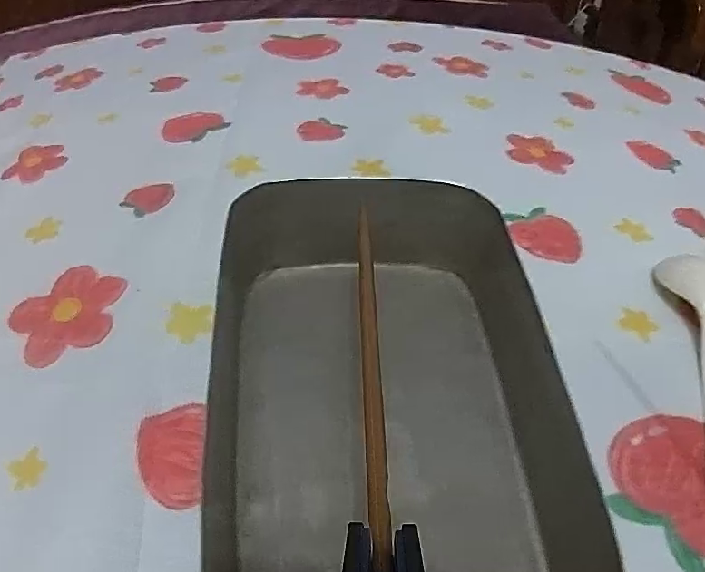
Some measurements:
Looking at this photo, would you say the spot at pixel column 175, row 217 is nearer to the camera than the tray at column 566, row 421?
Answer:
no
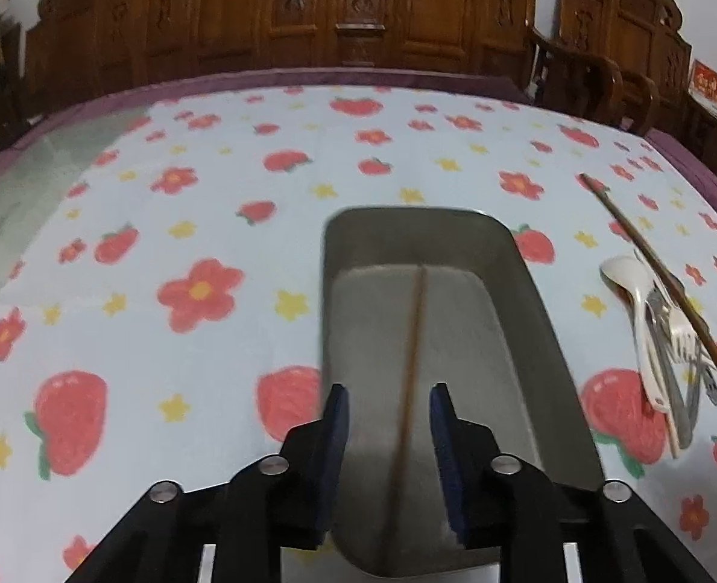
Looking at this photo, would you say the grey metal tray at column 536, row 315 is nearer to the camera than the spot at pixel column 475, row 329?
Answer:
yes
